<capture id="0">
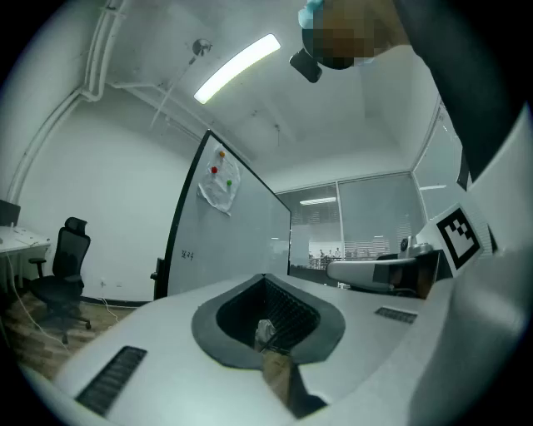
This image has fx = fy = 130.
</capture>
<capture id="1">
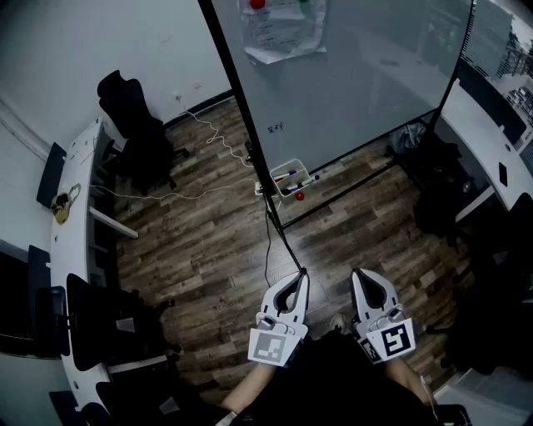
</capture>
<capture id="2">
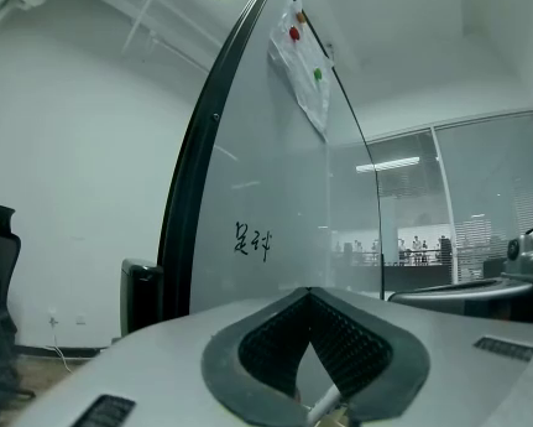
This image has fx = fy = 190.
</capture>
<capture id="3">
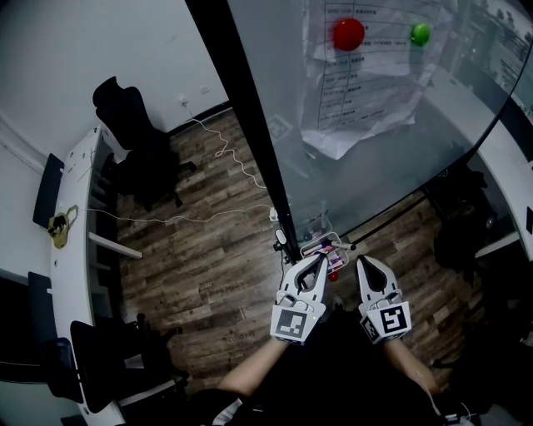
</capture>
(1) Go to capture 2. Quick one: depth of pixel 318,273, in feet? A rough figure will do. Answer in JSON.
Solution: {"value_ft": 1}
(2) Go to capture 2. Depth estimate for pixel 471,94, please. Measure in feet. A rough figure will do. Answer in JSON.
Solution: {"value_ft": 3}
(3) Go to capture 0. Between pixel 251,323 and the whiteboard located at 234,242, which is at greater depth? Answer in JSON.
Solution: {"value": "whiteboard located at 234,242"}
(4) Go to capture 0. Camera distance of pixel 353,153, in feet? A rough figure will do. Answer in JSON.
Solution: {"value_ft": 6}
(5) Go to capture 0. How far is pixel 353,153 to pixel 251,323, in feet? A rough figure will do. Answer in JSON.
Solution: {"value_ft": 9}
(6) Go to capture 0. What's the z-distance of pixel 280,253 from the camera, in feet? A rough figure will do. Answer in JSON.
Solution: {"value_ft": 4}
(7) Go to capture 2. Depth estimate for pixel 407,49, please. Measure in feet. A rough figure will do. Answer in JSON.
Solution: {"value_ft": 4}
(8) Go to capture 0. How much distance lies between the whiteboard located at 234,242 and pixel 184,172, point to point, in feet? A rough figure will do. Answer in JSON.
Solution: {"value_ft": 7}
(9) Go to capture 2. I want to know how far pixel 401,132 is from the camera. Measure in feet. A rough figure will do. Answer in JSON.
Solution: {"value_ft": 5}
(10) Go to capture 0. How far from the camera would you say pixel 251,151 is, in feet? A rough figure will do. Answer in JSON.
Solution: {"value_ft": 9}
